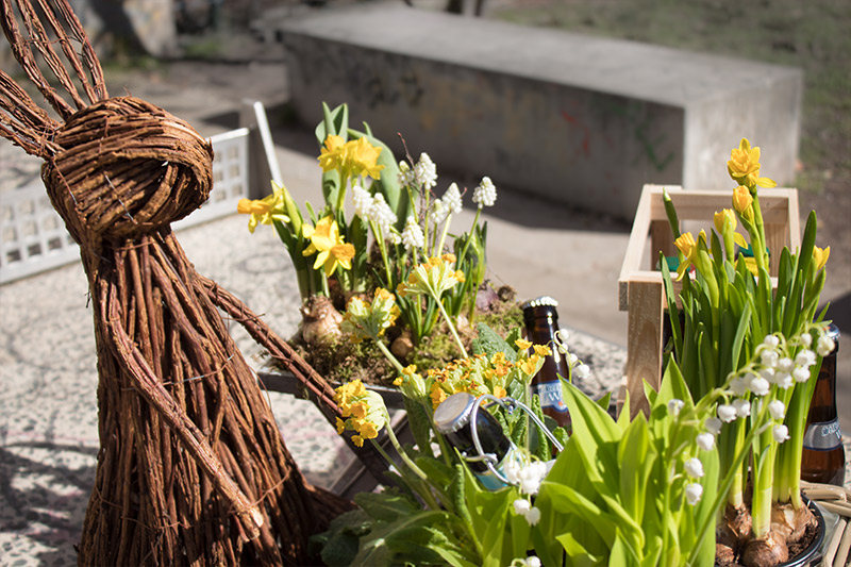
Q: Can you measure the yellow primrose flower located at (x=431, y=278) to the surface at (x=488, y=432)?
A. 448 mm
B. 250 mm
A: B
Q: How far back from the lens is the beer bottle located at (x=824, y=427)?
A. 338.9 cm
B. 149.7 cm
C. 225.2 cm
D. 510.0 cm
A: B
